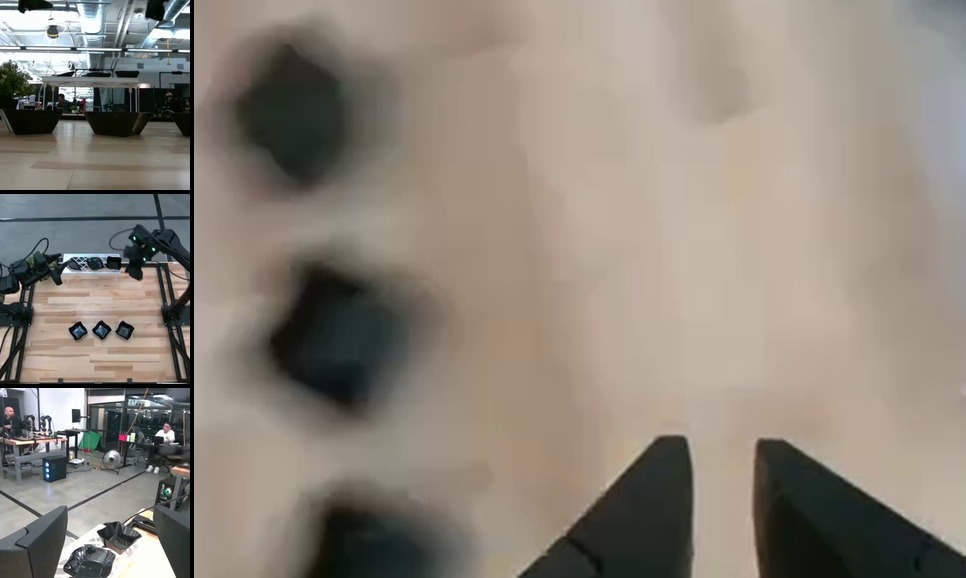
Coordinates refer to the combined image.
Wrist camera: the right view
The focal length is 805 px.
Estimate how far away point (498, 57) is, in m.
0.491
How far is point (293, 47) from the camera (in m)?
0.505
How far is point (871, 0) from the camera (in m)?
0.468
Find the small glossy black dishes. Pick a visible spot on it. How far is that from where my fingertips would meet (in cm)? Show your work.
Where the fingertips would meet: pixel (721, 468), depth: about 10.9 cm
Small glossy black dishes: pixel (337, 340), depth: about 45.8 cm
Ahead = object depth - fingertip depth = 45.8 - 10.9 = 34.9 cm
Right of the fingertips: about -18.5 cm
Down from the fingertips: about -1.3 cm
Straight-line distance = sqrt(ahead^2 + right^2 + down^2) = sqrt(34.9^2 + (-18.5)^2 + (-1.3)^2) = 39.5 cm
